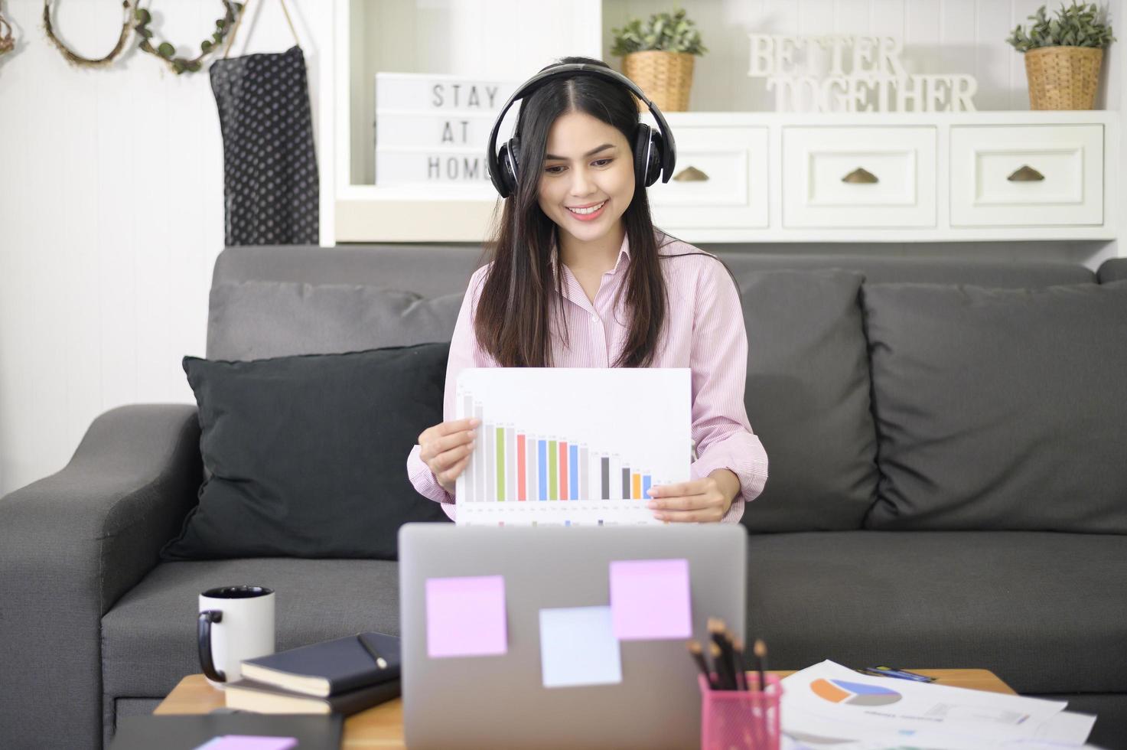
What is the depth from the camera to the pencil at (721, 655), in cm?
75.9
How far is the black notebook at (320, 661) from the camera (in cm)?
100.4
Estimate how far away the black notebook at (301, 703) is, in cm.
98.2
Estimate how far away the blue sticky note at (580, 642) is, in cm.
81.2
